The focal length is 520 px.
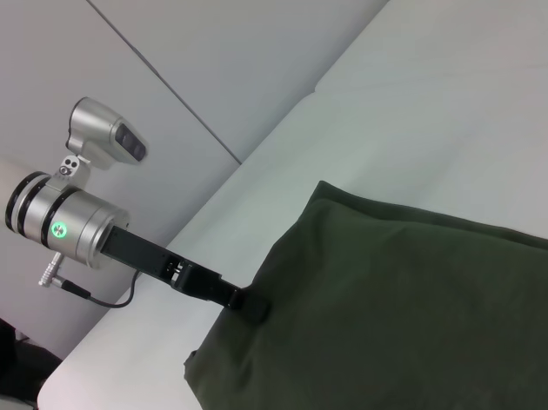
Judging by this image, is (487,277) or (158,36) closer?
(487,277)

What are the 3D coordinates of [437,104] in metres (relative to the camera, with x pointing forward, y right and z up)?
(0.538, 0.166, 0.102)

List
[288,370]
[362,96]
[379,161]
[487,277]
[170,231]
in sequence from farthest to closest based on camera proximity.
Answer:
1. [170,231]
2. [362,96]
3. [379,161]
4. [288,370]
5. [487,277]

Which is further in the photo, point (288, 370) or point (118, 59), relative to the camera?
point (118, 59)

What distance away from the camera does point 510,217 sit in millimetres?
362

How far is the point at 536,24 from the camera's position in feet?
1.698

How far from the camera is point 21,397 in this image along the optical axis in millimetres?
1370

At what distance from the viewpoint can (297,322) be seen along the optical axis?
42.8 centimetres

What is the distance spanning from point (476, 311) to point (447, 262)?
4.8 centimetres

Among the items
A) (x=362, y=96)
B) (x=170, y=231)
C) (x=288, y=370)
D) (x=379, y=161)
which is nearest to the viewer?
(x=288, y=370)

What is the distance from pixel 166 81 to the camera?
30.29 inches

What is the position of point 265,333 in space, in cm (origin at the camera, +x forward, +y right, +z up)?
(44.6, -0.7, -10.9)

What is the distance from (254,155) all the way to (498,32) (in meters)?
0.379

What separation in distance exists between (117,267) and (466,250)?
0.555 metres

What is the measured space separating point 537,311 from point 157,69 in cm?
61.6

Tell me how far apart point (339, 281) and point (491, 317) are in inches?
5.31

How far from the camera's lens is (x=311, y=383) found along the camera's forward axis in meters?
0.372

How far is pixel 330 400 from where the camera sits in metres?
0.349

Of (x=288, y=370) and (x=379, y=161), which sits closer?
(x=288, y=370)

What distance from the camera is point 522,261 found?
0.325 metres

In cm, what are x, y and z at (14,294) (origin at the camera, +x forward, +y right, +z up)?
(72.4, -35.1, -12.2)

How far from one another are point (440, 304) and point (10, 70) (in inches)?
23.98

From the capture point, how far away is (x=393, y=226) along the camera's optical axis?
16.75 inches
